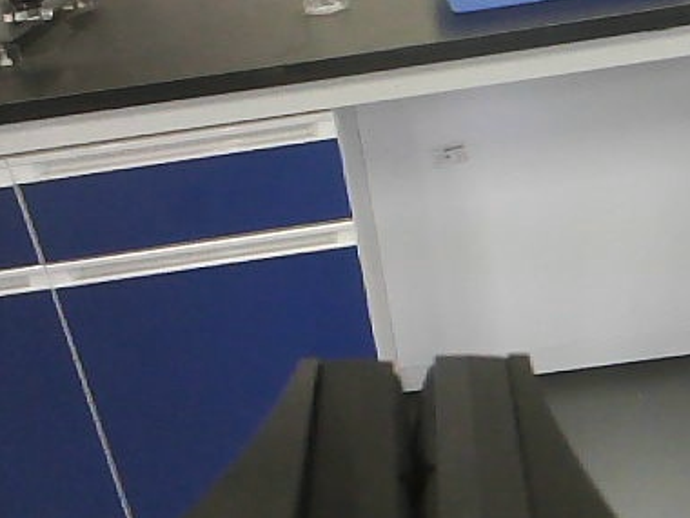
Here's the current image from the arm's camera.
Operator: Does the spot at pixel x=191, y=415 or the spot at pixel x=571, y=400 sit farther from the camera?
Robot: the spot at pixel x=571, y=400
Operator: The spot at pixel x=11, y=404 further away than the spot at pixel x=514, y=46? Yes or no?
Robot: yes
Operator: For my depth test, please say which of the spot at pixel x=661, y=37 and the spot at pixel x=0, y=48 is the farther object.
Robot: the spot at pixel x=0, y=48
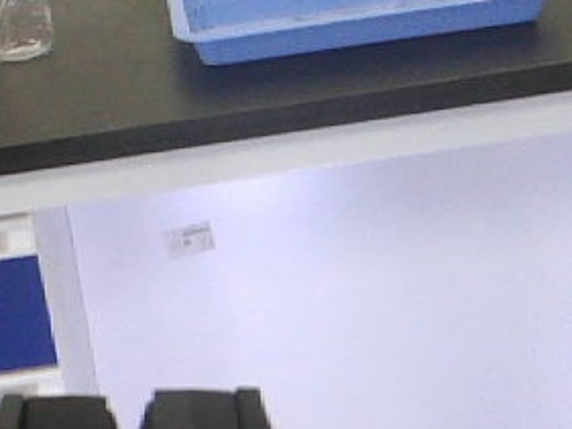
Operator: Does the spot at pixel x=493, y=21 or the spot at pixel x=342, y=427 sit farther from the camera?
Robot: the spot at pixel x=342, y=427
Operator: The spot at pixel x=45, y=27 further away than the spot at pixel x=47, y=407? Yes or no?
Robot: yes
